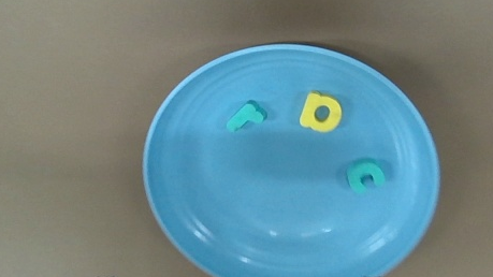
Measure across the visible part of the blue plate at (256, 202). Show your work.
True size ≈ 19.3 cm
Edge pixels: (144, 171), (438, 171)
Size in the image = 438 - 144 = 294 px
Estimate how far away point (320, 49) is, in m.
0.239
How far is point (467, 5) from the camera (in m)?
0.243
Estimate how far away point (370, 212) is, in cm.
29.6
